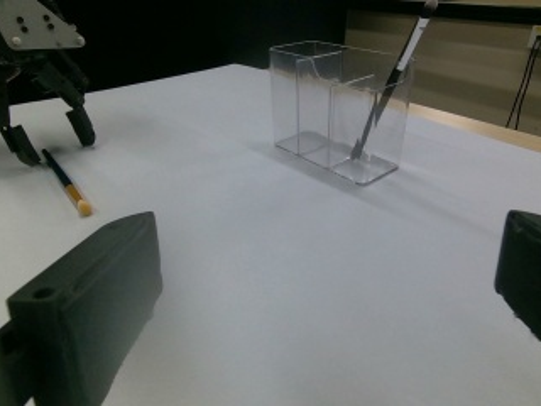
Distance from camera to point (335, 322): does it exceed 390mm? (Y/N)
N
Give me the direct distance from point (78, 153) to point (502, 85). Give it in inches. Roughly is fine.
It comes to 58in.
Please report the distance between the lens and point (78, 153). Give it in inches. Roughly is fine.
Somewhere near 16in.
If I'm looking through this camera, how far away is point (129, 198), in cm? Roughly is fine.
Its depth is about 32cm.
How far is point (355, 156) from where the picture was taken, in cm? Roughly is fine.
The camera is 31cm from point (355, 156).
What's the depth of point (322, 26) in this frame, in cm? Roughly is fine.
About 137cm from the camera.
